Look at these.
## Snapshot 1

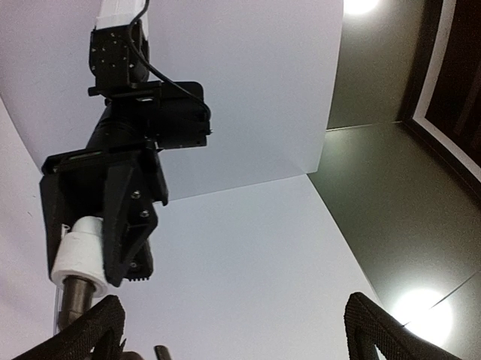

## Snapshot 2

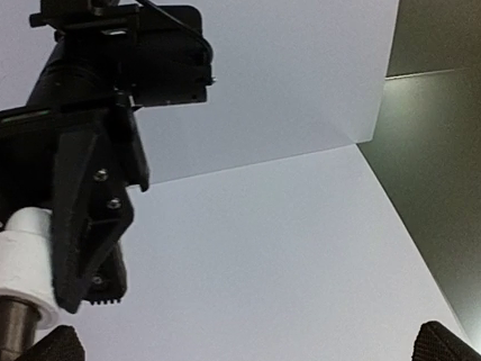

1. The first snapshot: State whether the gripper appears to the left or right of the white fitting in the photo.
Right
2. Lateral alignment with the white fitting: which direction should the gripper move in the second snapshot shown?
Left
